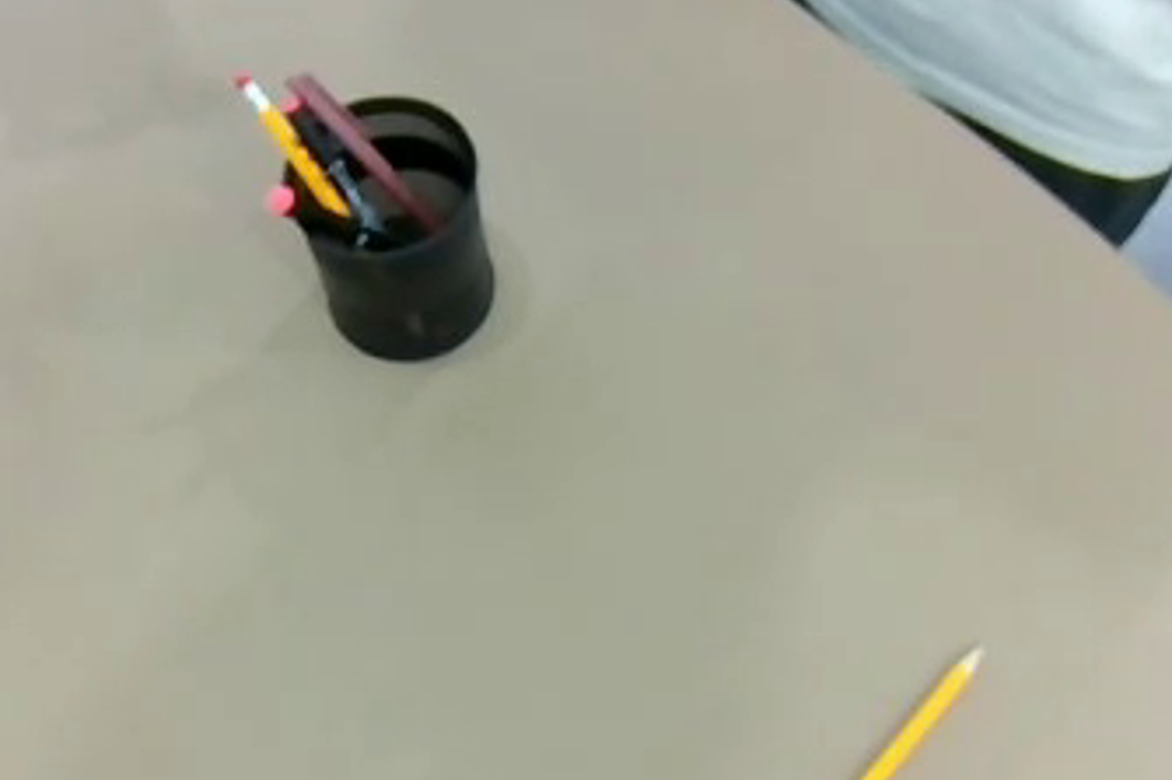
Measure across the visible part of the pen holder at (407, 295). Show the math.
True size ≈ 12.0 cm
Edge pixels: (367, 99), (414, 357)
Size in pixels = √((414 − 367)² + (357 − 99)²) = 262 px
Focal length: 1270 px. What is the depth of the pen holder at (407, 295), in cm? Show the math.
Depth = focal length × true size ÷ size in pixels = 1270 × 12.0 ÷ 262 = 58.2 cm
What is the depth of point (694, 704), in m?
0.531
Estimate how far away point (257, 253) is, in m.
0.626
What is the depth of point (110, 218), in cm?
64.4
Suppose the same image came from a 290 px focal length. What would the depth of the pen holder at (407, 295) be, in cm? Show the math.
Depth = focal length × true size ÷ size in pixels = 290 × 12.0 ÷ 262 = 13.3 cm
